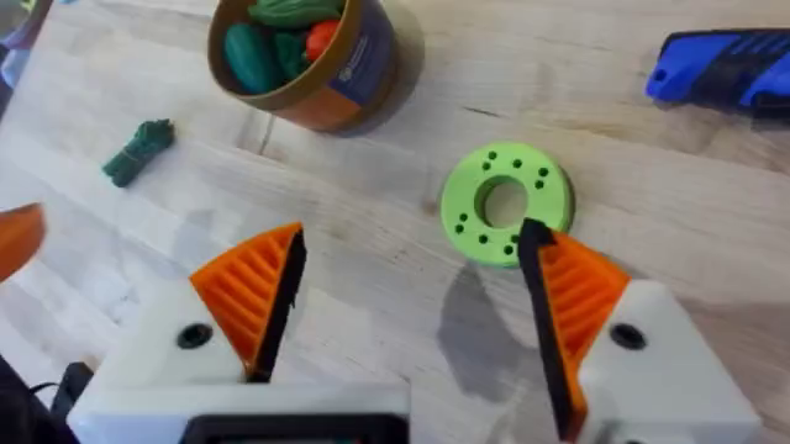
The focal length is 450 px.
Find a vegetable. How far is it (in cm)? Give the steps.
Location: (140, 152)
Edges: (111, 178), (169, 121)
Span in the image = sqrt((169 - 111)^2 + (178 - 121)^2) = 81 px
Real span ≈ 9.8 cm
Distance = focal length * real span / span in the image = 450 * 9.8 / 81 = 54.4 cm
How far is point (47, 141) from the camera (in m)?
0.657
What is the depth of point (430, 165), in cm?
36.3
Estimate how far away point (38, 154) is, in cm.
65.9
